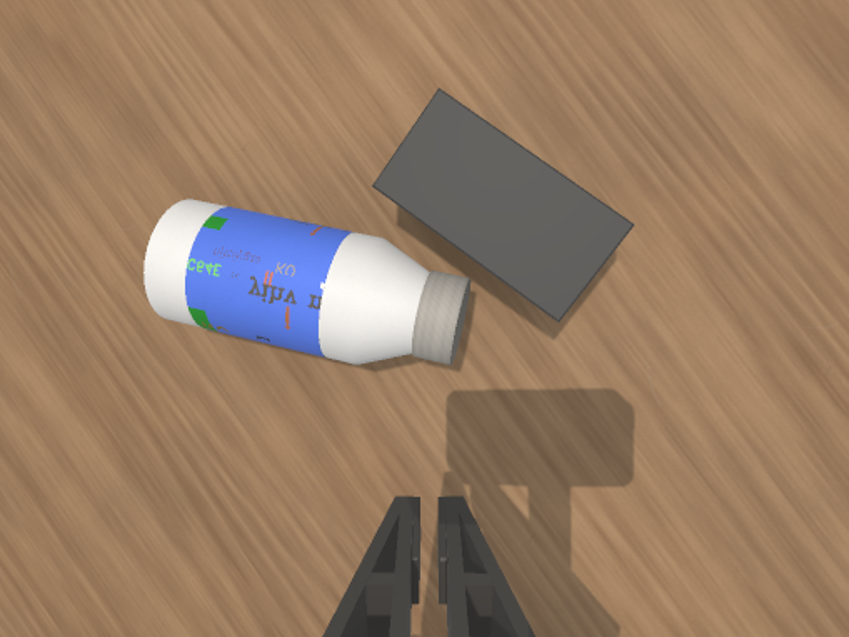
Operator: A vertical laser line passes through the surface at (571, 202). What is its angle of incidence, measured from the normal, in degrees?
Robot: 0
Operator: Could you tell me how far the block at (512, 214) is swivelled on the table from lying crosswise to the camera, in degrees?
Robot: 36
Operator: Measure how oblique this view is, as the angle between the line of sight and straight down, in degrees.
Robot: 10
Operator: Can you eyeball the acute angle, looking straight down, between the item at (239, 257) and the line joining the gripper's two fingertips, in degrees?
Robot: 12
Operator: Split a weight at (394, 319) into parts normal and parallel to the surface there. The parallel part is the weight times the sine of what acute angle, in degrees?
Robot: 26
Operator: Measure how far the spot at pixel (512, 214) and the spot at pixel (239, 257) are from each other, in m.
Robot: 0.09
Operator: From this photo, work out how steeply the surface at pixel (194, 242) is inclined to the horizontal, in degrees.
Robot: 22
